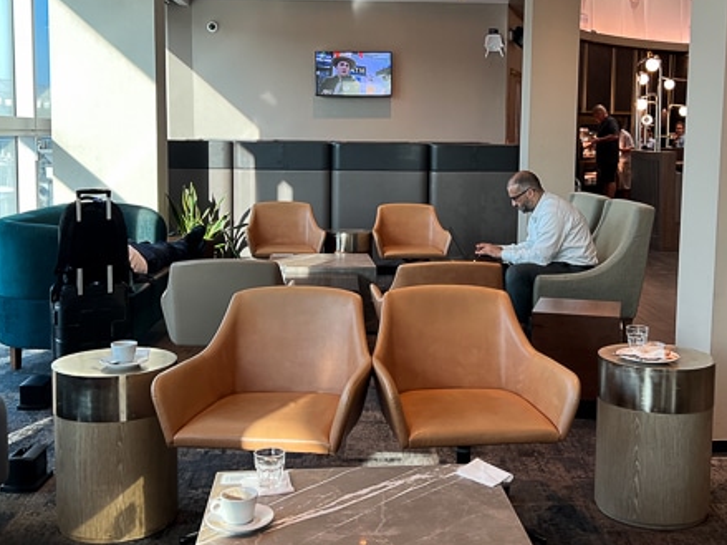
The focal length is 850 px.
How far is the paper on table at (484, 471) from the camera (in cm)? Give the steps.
Edge pixels: (459, 465), (510, 484)
True size ≈ 16.2 cm
Apparent size = √((510 - 459)² + (484 - 465)²) = 54 px
Depth = focal length · true size / apparent size = 850 · 16.2 / 54 = 255.0 cm
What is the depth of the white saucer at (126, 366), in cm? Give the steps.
Edge pixels: (100, 363), (149, 357)
True size ≈ 17.8 cm
Apparent size = √((149 - 100)² + (363 - 357)²) = 49 px
Depth = focal length · true size / apparent size = 850 · 17.8 / 49 = 308.8 cm
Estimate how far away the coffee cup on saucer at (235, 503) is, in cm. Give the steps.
Edge pixels: (212, 505), (256, 505)
True size ≈ 11.0 cm
Apparent size = 256 - 212 = 44 px
Depth = focal length · true size / apparent size = 850 · 11.0 / 44 = 212.5 cm
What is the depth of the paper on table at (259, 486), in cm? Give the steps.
Edge pixels: (220, 483), (292, 483)
True size ≈ 20.9 cm
Apparent size = 292 - 220 = 72 px
Depth = focal length · true size / apparent size = 850 · 20.9 / 72 = 246.7 cm
